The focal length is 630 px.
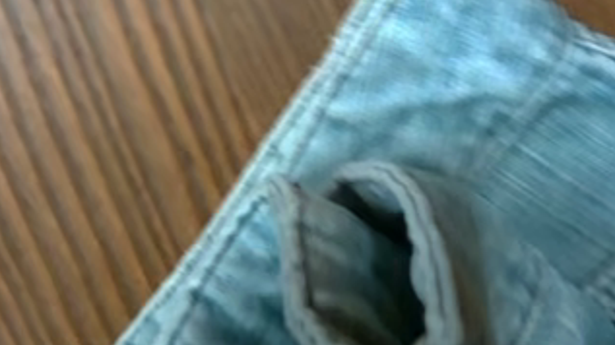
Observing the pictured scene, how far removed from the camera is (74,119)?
14.9 centimetres

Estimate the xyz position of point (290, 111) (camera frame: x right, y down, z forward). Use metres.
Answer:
(-0.004, -0.015, 0.151)

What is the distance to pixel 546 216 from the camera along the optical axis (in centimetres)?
15.7

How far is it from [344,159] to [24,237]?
0.082m

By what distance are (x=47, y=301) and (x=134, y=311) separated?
22 mm

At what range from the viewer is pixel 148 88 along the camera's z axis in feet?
0.485

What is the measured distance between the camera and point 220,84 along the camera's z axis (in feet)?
0.488

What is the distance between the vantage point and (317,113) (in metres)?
0.150

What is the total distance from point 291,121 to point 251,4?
0.094 feet

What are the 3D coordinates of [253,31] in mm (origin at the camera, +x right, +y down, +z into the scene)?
(-13, -33, 146)

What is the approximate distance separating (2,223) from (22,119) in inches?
1.07

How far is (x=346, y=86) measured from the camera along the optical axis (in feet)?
0.489

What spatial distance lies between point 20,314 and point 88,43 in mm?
72

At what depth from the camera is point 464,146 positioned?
0.153 m

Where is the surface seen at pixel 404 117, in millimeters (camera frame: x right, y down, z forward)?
(23, -13, 151)

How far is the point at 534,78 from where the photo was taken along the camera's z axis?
149mm

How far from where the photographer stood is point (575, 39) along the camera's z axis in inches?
5.83

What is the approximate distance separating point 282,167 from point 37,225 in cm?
6.2
